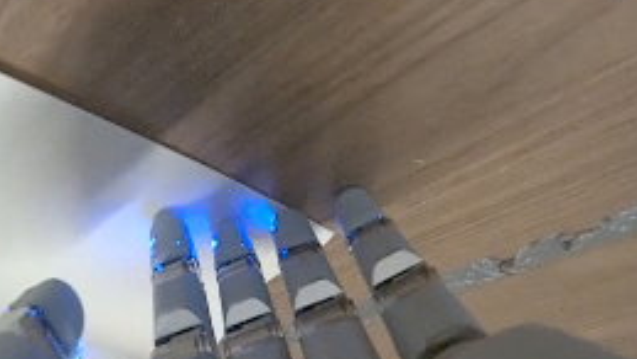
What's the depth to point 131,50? 5.7 inches, roughly.
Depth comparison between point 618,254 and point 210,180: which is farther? It's point 618,254.
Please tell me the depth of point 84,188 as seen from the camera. It's roughly 7.1 inches from the lens.
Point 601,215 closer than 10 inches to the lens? yep
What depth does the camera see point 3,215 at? 7.4 inches.
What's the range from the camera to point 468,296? Roughly 10.1 inches.
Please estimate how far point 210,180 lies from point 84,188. It's about 1.7 inches.
